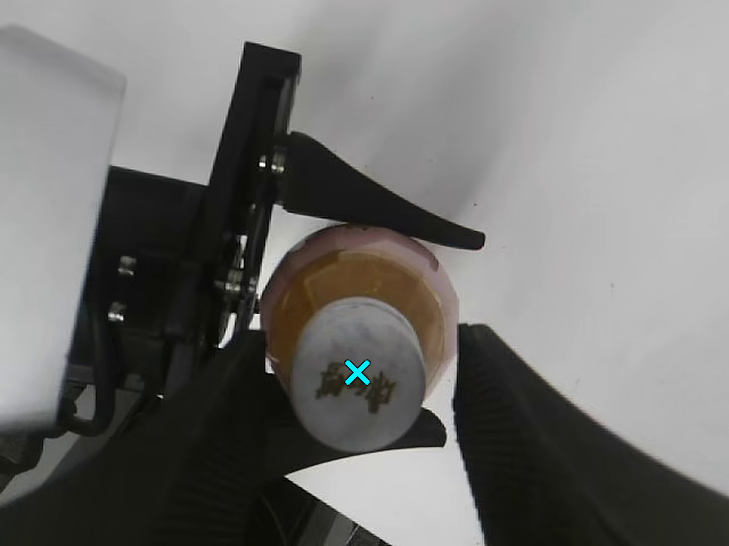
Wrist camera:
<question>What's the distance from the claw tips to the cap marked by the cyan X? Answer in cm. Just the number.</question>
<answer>0.4</answer>
